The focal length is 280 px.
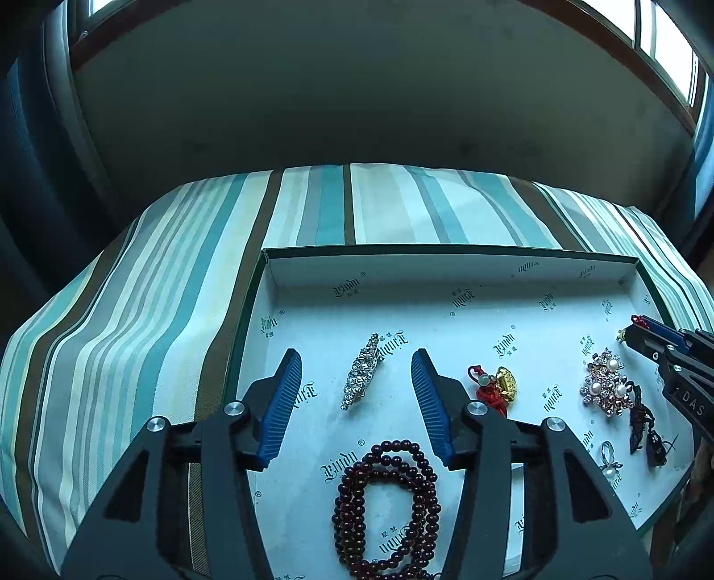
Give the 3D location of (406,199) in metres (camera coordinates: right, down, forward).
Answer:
(0.048, -0.088, 0.255)

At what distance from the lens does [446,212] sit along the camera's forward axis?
9.51 inches

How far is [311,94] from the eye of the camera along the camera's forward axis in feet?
1.393

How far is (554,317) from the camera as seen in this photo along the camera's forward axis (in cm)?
16.6

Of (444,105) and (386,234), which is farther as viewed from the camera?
(444,105)

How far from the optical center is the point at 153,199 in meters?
0.544

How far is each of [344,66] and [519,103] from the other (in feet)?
1.268

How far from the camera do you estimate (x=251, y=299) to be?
142 millimetres

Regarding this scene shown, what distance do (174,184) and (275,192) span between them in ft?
1.479

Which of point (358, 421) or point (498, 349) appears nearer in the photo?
point (358, 421)

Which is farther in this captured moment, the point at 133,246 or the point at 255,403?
the point at 133,246

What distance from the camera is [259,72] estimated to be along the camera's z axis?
14.59 inches

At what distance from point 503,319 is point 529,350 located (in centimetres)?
2.8

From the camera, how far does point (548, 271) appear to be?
172 millimetres

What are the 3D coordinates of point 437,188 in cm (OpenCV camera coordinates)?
(8.6, -10.8, 26.9)

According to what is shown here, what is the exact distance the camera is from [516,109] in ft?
1.441

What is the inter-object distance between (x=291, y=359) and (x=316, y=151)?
0.531 metres
